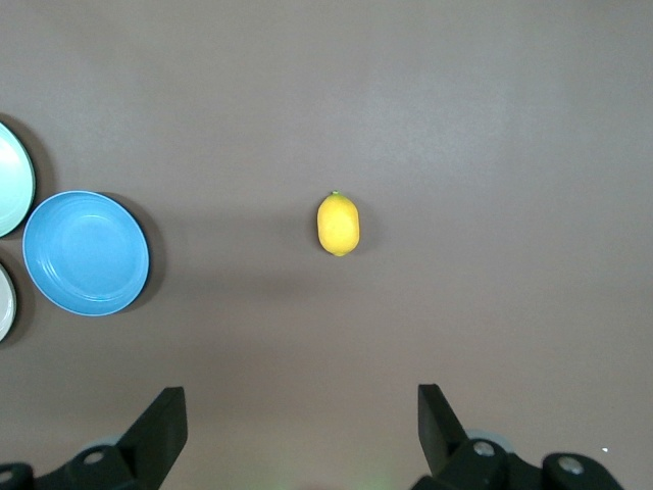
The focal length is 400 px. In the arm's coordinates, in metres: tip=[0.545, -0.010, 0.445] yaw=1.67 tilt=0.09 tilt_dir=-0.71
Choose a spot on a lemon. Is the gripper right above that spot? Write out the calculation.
Lemon: pixel (339, 232)
Spot straight below the gripper: (337, 239)
Offset right in the image ≈ 0.002 m
Offset up in the image ≈ 0.010 m
Image right, in the arm's axes = (cos(yaw), sin(yaw)) = (cos(1.67), sin(1.67)) = (-0.099, 0.995)
Image up, in the arm's axes = (-sin(yaw), cos(yaw)) = (-0.995, -0.099)
Move = offset right × image right + offset up × image up = 0.002 × (-0.099, 0.995) + 0.010 × (-0.995, -0.099) = (-0.010, 0.001) m
Goal = tip + move = (0.545, -0.010) + (-0.010, 0.001) = (0.535, -0.009) m
Length of the move = √((-0.010)² + 0.001²) = 0.010 m
Lined up (within 0.02 m)? 0.010 < 0.02, so yes
